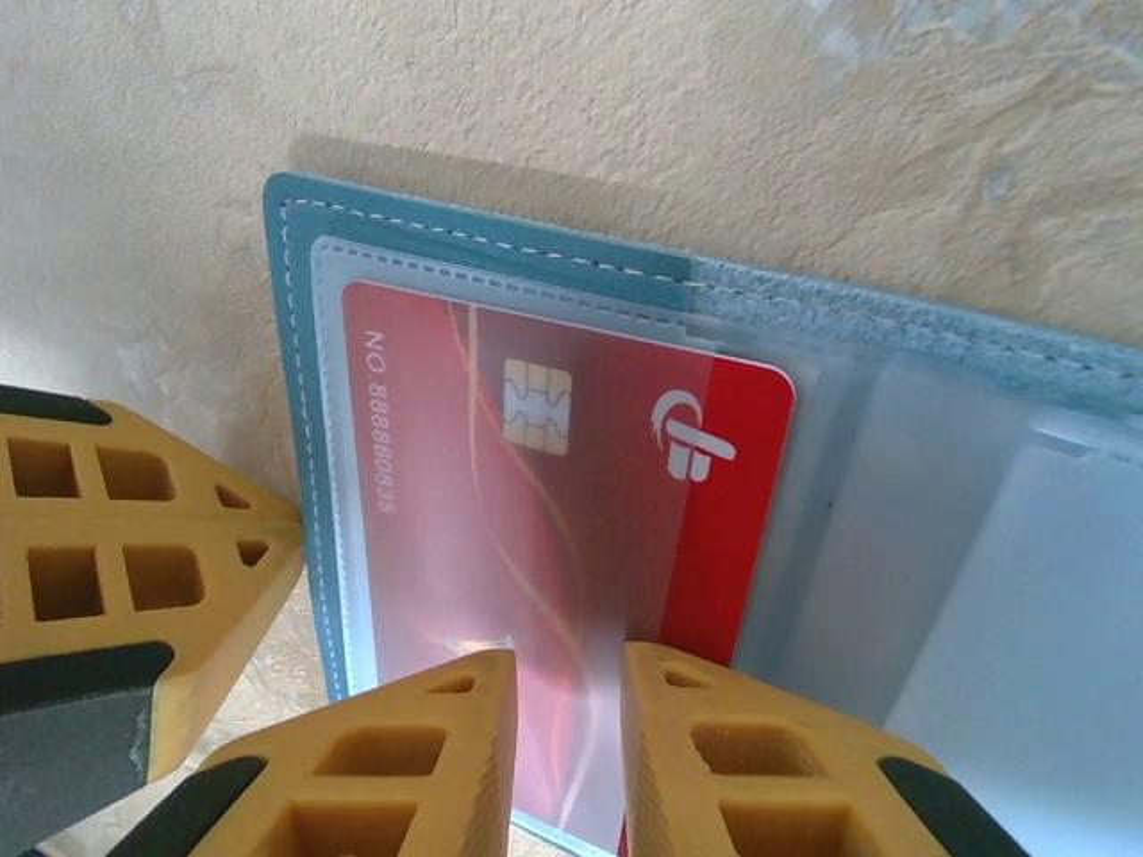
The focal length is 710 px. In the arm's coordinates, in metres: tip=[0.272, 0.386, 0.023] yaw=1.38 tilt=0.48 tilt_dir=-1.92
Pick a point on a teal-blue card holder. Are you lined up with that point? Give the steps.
Teal-blue card holder: at (295, 322)
Spot straight below the gripper: (587, 657)
Gap right in the picture: about -0.044 m
Gap up in the picture: about 0.043 m
Picture right, in the arm's axes = (cos(yaw), sin(yaw)) = (cos(1.38), sin(1.38)) = (0.190, 0.982)
Picture up, in the arm's axes = (-sin(yaw), cos(yaw)) = (-0.982, 0.190)
Move = gap right * picture right + gap up * picture up = -0.044 * (0.190, 0.982) + 0.043 * (-0.982, 0.190) = (-0.051, -0.035) m
New position = tip + move = (0.272, 0.386) + (-0.051, -0.035) = (0.221, 0.351) m
Distance to move = sqrt((-0.051)^2 + (-0.035)^2) = 0.062 m
Lined up (within 0.02 m)? 0.062 >= 0.02, so no
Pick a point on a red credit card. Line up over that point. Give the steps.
Red credit card: at (590, 482)
Spot straight below the gripper: (587, 657)
Gap right in the picture: about 0.001 m
Gap up in the picture: about 0.028 m
Picture right, in the arm's axes = (cos(yaw), sin(yaw)) = (cos(1.38), sin(1.38)) = (0.190, 0.982)
Picture up, in the arm's axes = (-sin(yaw), cos(yaw)) = (-0.982, 0.190)
Move = gap right * picture right + gap up * picture up = 0.001 * (0.190, 0.982) + 0.028 * (-0.982, 0.190) = (-0.027, 0.006) m
New position = tip + move = (0.272, 0.386) + (-0.027, 0.006) = (0.245, 0.392) m
Distance to move = sqrt((-0.027)^2 + 0.006^2) = 0.028 m
Lined up already (within 0.02 m)? 0.028 >= 0.02, so no
